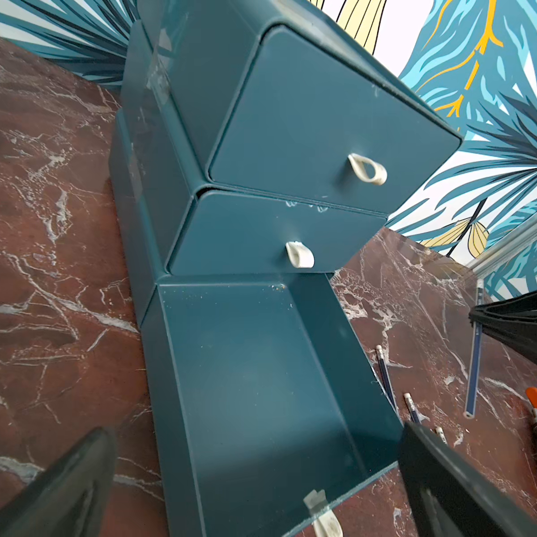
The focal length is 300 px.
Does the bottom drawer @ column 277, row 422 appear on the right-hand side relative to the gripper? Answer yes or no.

yes

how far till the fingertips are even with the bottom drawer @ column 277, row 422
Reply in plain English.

Estimated 115 millimeters.

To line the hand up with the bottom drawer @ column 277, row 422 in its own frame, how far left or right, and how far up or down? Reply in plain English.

Move 17 millimeters to the right and 143 millimeters down.

